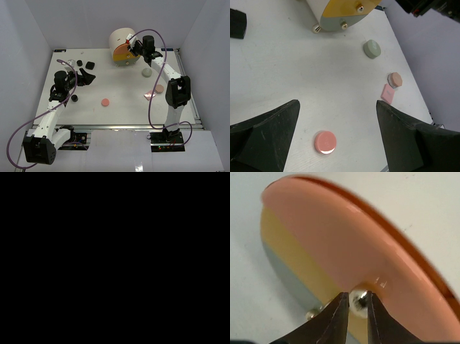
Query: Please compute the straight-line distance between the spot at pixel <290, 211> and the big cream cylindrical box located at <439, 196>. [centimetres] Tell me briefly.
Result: Best guess: 11.0 centimeters.
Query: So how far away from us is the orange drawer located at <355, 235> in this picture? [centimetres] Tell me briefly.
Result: Looks like 15.9 centimeters.
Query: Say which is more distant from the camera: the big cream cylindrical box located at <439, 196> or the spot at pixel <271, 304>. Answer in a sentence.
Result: The more distant is the spot at pixel <271, 304>.
